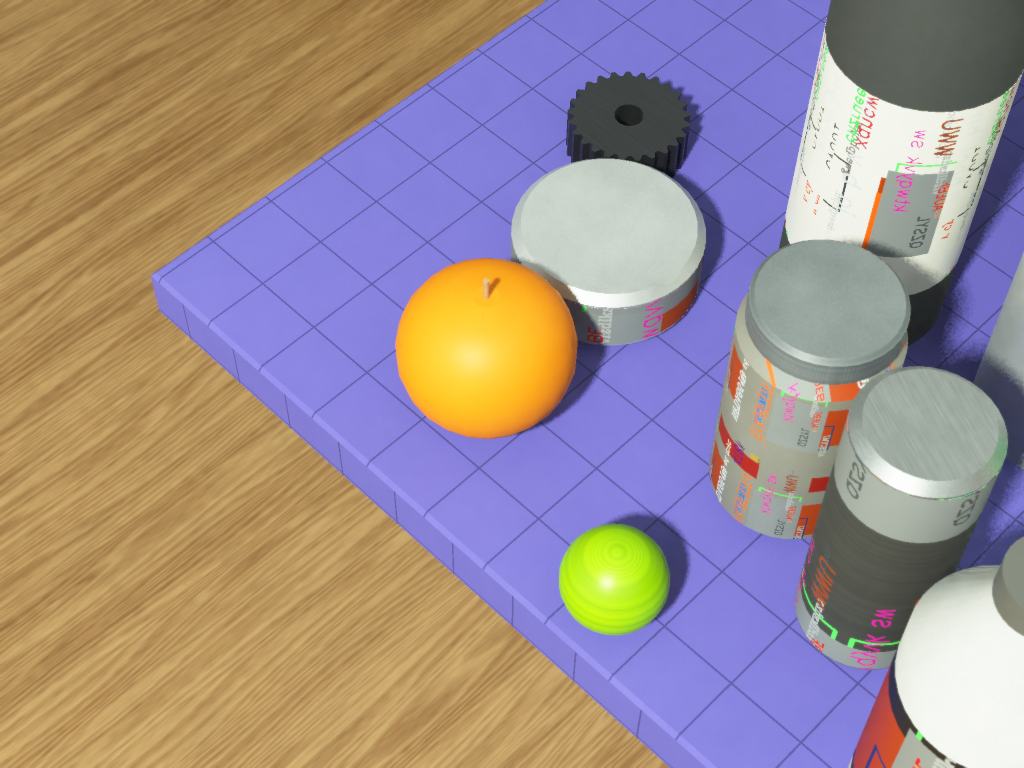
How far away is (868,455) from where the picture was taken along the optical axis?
0.576 metres

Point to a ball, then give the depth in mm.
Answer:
[614,579], 652 mm

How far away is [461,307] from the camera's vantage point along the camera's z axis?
69.1cm

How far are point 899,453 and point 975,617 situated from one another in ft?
0.223

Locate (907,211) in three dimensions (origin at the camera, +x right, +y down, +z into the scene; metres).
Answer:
(0.155, -0.068, 0.686)

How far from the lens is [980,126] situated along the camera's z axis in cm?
65.4

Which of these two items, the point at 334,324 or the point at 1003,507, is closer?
the point at 1003,507

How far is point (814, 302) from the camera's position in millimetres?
624

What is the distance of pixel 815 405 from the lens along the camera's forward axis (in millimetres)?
626

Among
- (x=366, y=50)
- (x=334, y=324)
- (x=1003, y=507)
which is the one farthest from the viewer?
(x=366, y=50)

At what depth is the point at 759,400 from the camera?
2.100ft

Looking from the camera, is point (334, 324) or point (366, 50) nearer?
point (334, 324)

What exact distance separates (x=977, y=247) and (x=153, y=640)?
3.723 feet

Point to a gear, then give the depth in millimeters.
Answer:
(629, 122), 829 millimeters

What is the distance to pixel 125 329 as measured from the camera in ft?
6.402

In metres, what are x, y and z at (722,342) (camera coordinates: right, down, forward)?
(0.092, -0.018, 0.767)

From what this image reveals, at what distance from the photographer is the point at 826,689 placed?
26.42 inches

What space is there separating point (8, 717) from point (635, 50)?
1.091m

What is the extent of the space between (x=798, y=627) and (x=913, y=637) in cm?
13.9
